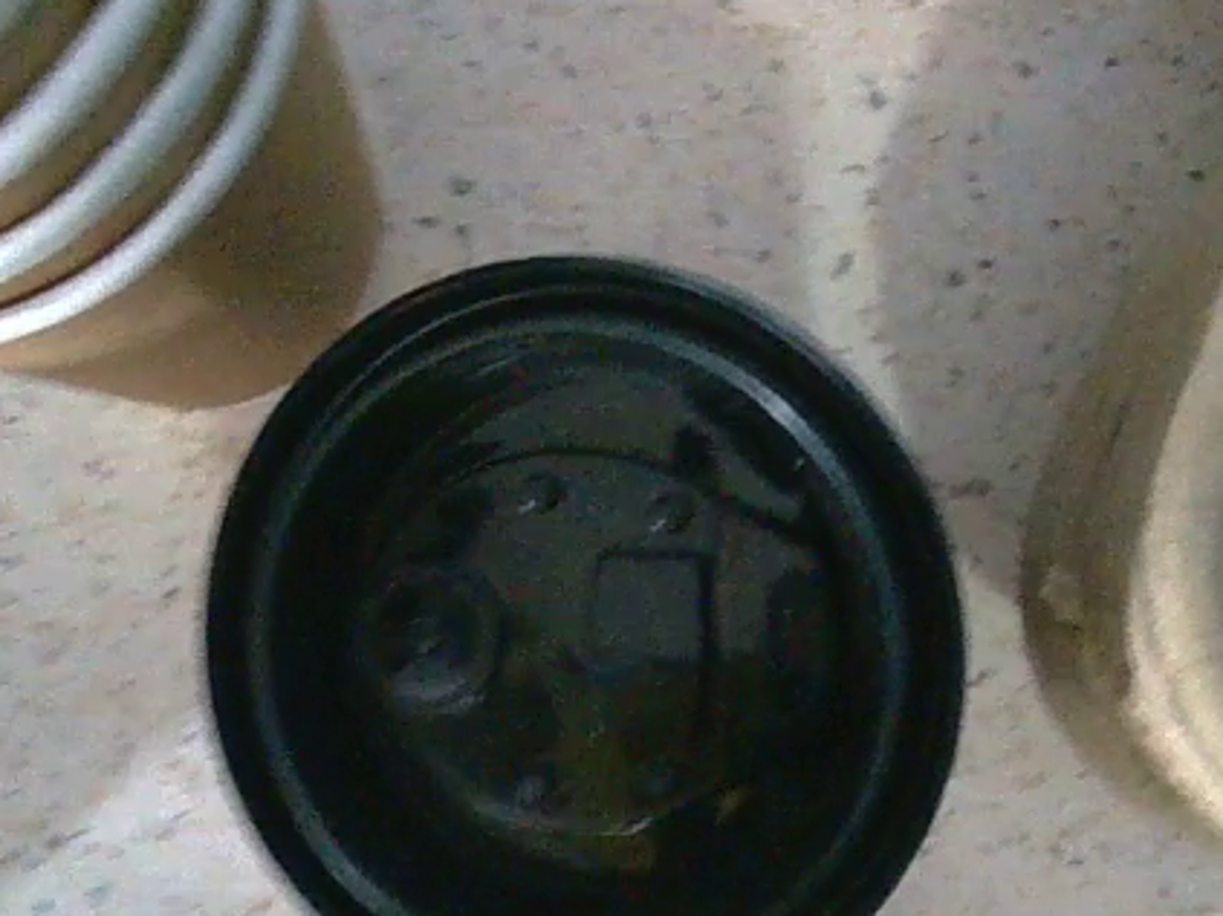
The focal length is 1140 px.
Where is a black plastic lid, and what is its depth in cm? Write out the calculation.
Position in the image: (585, 619)
Edges: (209, 647), (961, 647)
Size in the image = 961 - 209 = 752 px
Actual size ≈ 8.9 cm
Depth = focal length × actual size / size in the image = 1140 × 8.9 / 752 = 13.5 cm
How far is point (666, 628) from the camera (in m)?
0.147
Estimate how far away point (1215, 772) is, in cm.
12.1
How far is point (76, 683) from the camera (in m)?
0.207
